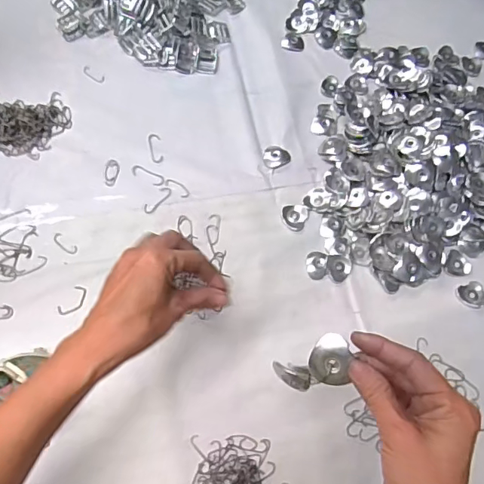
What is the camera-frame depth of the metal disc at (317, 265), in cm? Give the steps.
Opposite edges: (316, 251), (316, 280)
Actual size parallel to the image plane ~ 3.8 cm
Size in the image = 280 - 251 = 29 px
Focal length ~ 480 px
Distance = focal length * actual size / size in the image = 480 * 3.8 / 29 = 62.9 cm
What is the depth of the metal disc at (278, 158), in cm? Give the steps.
Opposite edges: (262, 158), (291, 158)
Actual size parallel to the image plane ~ 4.0 cm
Size in the image = 291 - 262 = 29 px
Distance = focal length * actual size / size in the image = 480 * 4.0 / 29 = 66.2 cm
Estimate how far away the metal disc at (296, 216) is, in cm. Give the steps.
Opposite edges: (281, 215), (309, 215)
Actual size parallel to the image plane ~ 3.7 cm
Size in the image = 309 - 281 = 28 px
Distance = focal length * actual size / size in the image = 480 * 3.7 / 28 = 63.4 cm
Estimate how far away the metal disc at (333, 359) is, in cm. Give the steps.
Opposite edges: (330, 333), (331, 385)
Actual size parallel to the image plane ~ 3.6 cm
Size in the image = sqrt((331 - 330)**2 + (385 - 333)**2) = 52 px
Distance = focal length * actual size / size in the image = 480 * 3.6 / 52 = 33.2 cm
